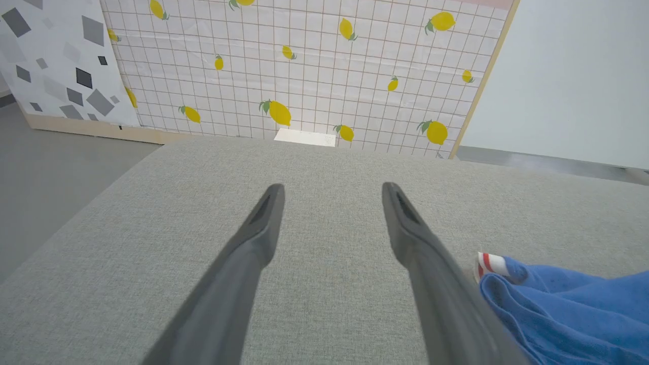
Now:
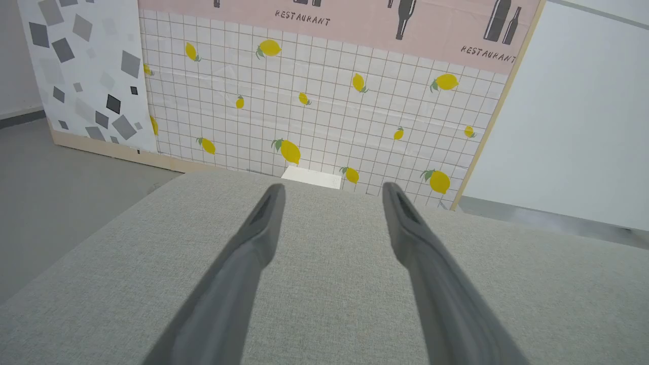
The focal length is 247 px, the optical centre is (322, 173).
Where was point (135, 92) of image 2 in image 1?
[104, 62]
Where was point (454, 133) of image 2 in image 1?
[451, 79]
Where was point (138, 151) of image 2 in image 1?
[119, 127]
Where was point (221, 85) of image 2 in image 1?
[196, 45]
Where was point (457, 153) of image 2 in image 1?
[454, 101]
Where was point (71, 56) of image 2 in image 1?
[26, 28]
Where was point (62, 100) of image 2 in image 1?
[28, 80]
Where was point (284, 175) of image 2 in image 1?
[275, 138]
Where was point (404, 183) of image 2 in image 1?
[401, 137]
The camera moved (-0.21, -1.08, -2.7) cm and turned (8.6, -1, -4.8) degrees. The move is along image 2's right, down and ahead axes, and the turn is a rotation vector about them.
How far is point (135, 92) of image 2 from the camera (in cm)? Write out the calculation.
In image 1: (104, 62)
Lens distortion: too large to triangulate
Depth ≈ 94.5 cm
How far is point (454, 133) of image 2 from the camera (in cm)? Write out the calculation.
In image 1: (451, 79)
Lens distortion: small
With the camera's turn undone = (451, 79) rotated by (-8.6, 1, 4.8) degrees = (457, 129)
Parallax in y = 129 − 133 = -4 px, too small to triangulate
Depth ≈ 86.6 cm
